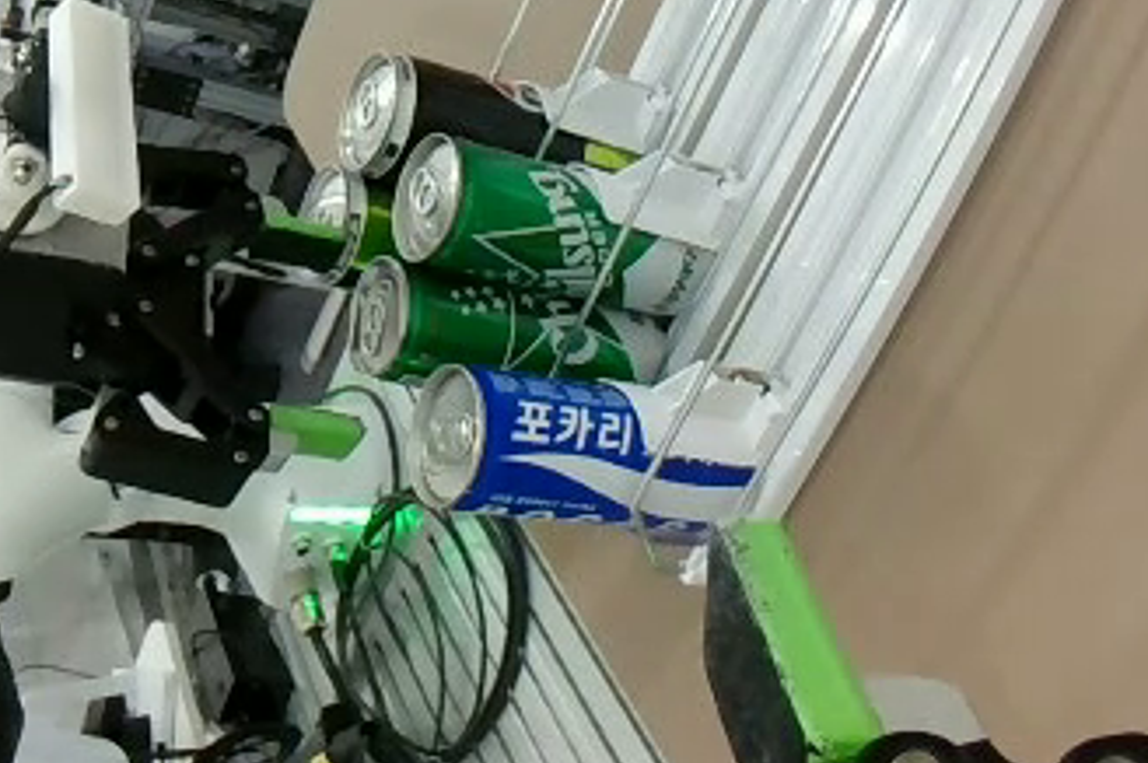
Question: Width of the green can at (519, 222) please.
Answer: 50 millimetres

